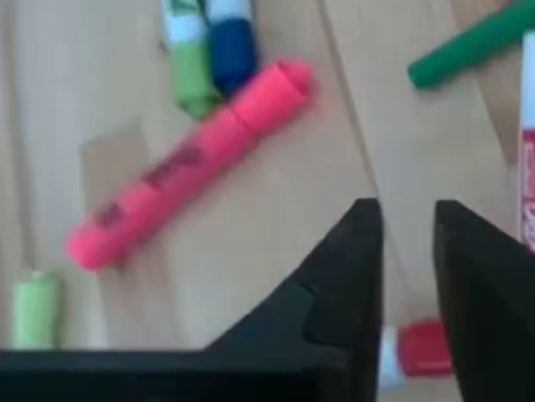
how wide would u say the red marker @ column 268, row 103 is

A grasp on the red marker @ column 268, row 103 requires a jaw opening of about 1.8 cm.

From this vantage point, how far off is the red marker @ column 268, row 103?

The red marker @ column 268, row 103 sits 21.5 cm from the camera.

